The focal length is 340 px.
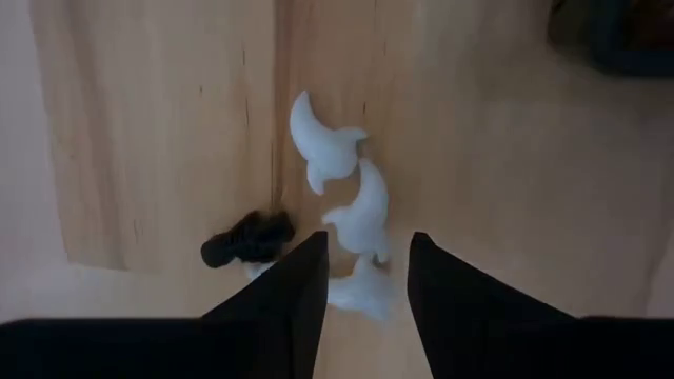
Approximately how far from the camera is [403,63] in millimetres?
106

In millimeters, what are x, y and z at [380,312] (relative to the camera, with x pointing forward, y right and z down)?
(123, 15, 43)

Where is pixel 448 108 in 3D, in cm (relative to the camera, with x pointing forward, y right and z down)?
(10.7, 3.4, -2.6)

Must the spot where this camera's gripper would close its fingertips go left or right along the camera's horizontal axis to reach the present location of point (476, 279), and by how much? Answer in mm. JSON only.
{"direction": "right", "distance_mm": 19}

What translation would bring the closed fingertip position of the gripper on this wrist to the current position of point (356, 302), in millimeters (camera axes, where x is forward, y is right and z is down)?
(12, -4, 20)

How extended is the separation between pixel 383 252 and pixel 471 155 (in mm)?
44

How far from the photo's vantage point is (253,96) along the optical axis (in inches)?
4.56

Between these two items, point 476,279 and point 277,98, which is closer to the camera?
point 476,279

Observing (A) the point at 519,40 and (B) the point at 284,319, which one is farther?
(A) the point at 519,40

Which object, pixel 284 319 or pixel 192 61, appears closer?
pixel 284 319

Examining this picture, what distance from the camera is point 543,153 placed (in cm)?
10.8

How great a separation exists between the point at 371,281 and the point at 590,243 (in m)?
0.074

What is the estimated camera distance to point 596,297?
0.374 ft

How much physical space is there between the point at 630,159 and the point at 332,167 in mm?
93

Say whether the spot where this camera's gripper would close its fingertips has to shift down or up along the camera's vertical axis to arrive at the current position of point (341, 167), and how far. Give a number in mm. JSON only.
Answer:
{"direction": "up", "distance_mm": 27}

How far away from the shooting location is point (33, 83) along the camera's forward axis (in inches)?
4.94

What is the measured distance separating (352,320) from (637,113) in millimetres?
116

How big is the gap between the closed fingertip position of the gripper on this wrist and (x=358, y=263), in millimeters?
15

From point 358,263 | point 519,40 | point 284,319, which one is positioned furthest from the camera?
point 358,263

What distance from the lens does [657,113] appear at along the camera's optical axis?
0.332ft

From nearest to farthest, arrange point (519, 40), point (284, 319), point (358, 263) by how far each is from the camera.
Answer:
point (284, 319), point (519, 40), point (358, 263)

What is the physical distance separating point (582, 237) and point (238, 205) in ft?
0.389

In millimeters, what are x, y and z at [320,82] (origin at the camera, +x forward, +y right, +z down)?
(111, -6, -36)

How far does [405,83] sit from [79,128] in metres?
0.121

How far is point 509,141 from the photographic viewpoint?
108mm

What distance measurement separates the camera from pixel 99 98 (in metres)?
0.124

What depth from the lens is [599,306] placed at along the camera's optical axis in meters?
0.114
